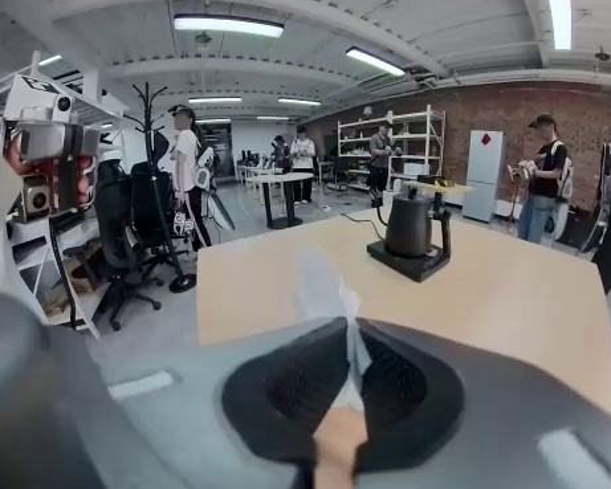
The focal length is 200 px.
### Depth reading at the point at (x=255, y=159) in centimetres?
503 cm

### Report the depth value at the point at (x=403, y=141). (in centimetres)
370 cm

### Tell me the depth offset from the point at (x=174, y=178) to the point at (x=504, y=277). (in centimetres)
-135 cm

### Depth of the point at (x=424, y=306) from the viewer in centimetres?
35 cm

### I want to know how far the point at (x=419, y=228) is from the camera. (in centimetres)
44 cm

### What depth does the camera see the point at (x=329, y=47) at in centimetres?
230 cm

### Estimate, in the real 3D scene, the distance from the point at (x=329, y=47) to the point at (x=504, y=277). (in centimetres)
379 cm

